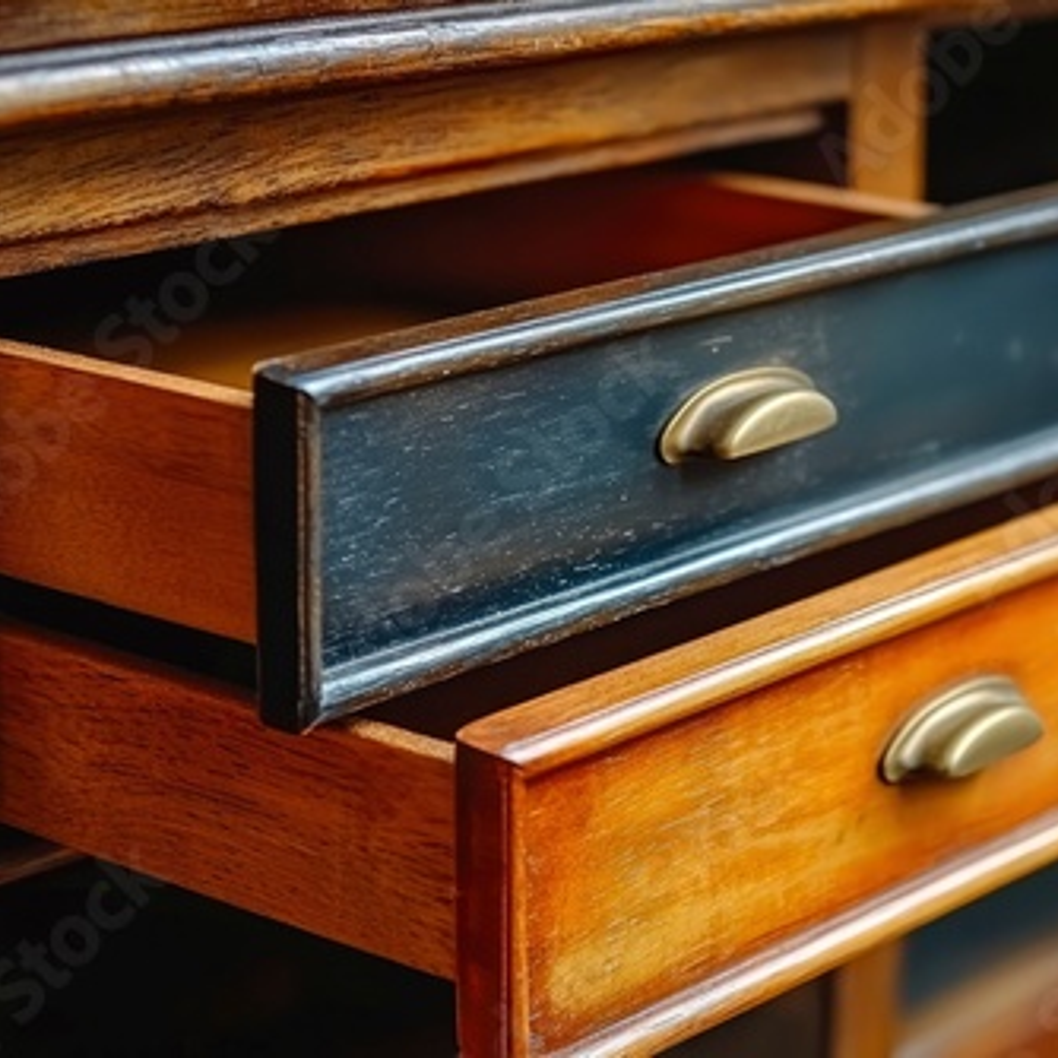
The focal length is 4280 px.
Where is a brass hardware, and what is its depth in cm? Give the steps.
Pixel: (745, 416)
Edges: (657, 445), (825, 397)
Size in pixels = √((825 − 657)² + (445 − 397)²) = 175 px
Physical size ≈ 7.4 cm
Depth = focal length × physical size ÷ size in pixels = 4280 × 7.4 ÷ 175 = 181.0 cm
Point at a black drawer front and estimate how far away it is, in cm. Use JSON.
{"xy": [587, 400], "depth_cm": 176.8}
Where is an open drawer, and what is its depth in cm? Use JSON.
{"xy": [524, 410], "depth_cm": 174.0}
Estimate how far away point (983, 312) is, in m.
1.971
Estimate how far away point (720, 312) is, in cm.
181.6
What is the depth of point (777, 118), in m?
2.112
